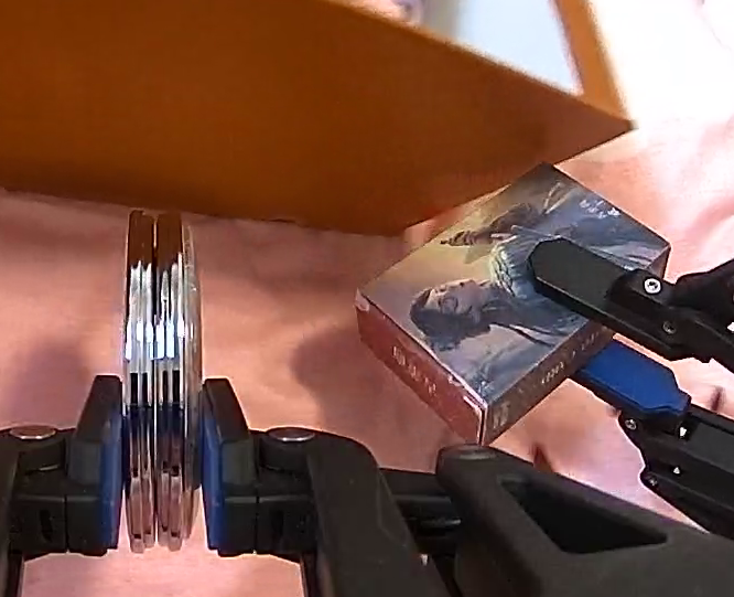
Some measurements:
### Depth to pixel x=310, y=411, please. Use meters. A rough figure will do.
0.28 meters.

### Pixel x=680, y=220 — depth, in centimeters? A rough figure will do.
35 centimeters.

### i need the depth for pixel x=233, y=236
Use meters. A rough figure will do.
0.28 meters.

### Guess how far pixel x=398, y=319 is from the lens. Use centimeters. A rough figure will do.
24 centimeters.

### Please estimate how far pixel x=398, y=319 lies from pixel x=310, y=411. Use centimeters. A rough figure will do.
6 centimeters.

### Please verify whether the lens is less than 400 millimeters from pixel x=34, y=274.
Yes.

